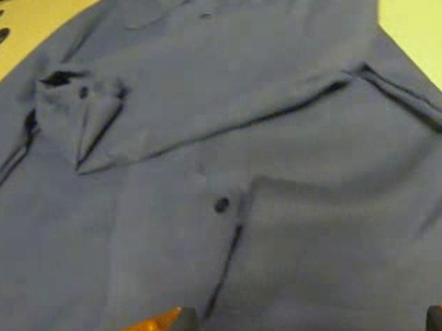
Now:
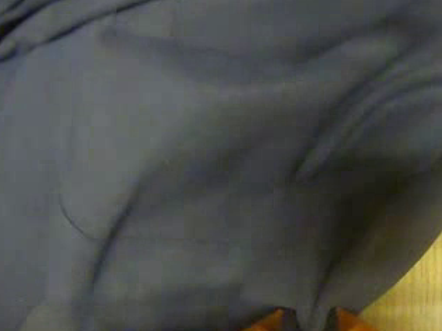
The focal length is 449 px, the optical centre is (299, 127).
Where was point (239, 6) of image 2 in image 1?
[296, 136]
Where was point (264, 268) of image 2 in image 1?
[342, 301]
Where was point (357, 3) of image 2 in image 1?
[376, 137]
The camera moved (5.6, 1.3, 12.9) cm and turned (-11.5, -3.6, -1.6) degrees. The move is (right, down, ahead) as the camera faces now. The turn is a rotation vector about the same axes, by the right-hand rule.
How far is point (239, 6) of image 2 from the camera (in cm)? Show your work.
Match in image 1: (296, 136)
Lens distortion: too large to triangulate
Depth ≈ 24.5 cm
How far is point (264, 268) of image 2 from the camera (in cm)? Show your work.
Match in image 1: (342, 301)
Lens distortion: too large to triangulate
Depth ≈ 16.2 cm
